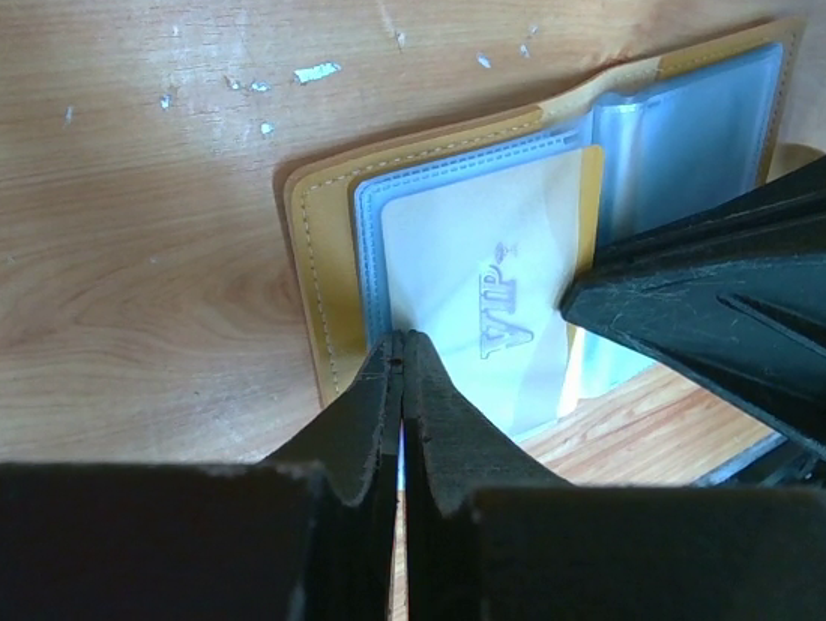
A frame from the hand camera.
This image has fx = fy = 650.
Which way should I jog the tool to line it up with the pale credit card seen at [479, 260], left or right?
Looks like right.
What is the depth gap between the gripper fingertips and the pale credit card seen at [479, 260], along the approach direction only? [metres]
About 0.015 m, forward only.
